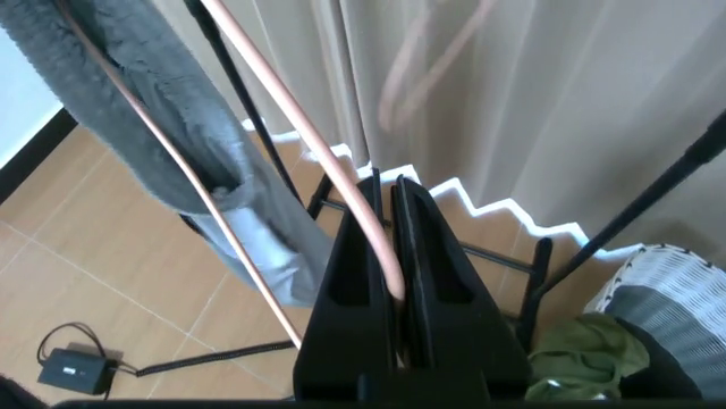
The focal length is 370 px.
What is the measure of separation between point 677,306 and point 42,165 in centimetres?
202.8

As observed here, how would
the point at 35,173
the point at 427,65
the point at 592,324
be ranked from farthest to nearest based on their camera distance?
1. the point at 35,173
2. the point at 427,65
3. the point at 592,324

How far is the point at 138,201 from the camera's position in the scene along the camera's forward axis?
4.362 ft

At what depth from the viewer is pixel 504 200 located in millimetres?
1146

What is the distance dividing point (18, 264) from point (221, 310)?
779 millimetres

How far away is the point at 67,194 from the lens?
1.368m

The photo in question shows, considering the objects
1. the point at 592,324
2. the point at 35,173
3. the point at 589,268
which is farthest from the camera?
the point at 35,173

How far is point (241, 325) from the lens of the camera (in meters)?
1.104

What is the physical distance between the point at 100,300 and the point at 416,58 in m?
1.211

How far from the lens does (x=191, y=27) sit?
3.072 feet

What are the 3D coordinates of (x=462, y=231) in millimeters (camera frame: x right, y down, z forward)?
(321, 88, 1149)

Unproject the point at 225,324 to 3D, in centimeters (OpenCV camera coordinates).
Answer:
(-40.3, 36.7, 111.1)

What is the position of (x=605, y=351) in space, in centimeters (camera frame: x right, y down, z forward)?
(36.5, 22.1, 53.9)

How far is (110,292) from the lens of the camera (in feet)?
3.910

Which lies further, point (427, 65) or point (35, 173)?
point (35, 173)

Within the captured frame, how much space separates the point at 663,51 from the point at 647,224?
556 mm

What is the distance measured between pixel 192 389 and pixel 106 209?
727 millimetres

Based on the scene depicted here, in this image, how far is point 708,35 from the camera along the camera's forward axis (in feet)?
1.791

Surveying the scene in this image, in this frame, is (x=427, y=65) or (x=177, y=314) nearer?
(x=427, y=65)

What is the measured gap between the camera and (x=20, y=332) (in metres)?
1.165

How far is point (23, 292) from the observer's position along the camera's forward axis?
1224 mm

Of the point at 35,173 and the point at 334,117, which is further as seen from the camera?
the point at 35,173

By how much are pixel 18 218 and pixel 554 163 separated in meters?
1.790
